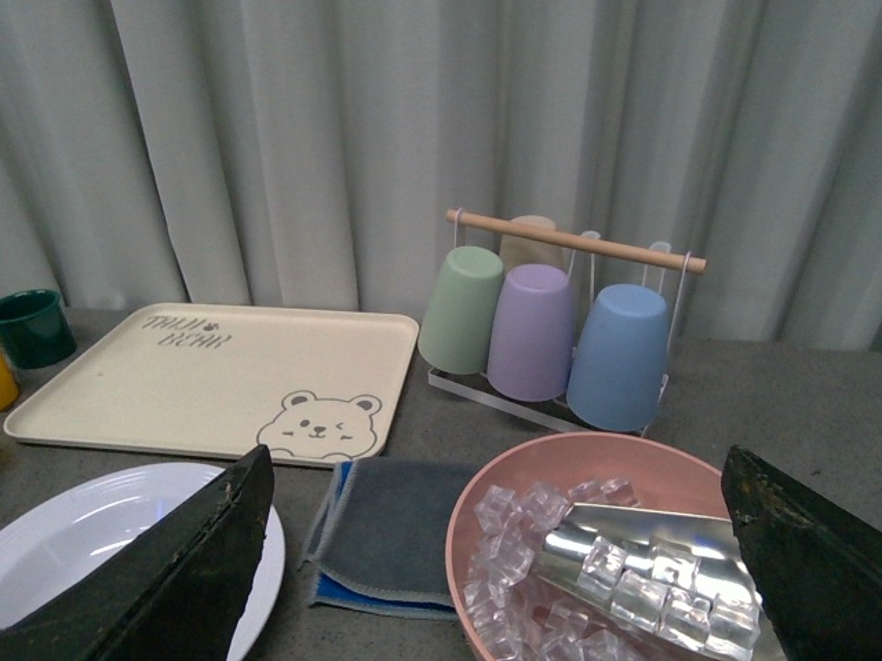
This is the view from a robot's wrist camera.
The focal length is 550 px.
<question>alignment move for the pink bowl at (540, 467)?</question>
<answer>Lining the jaws up with the pink bowl requires a translation of 6.0 cm right and 19.9 cm down.</answer>
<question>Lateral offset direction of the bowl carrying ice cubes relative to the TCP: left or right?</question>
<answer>Compared with the jaws, the bowl carrying ice cubes is off to the right.</answer>
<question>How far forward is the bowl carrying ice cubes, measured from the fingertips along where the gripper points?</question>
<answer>Depth-wise, along the approach, the bowl carrying ice cubes lies in front of the fingers by 16.7 cm.</answer>
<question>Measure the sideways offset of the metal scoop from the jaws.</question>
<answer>In the left-right direction, the metal scoop is displaced from the claw by 11.1 cm right.</answer>
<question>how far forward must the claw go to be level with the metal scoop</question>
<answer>The forward offset of the metal scoop from the gripper's fingertips along the tool axis is 14.3 cm.</answer>
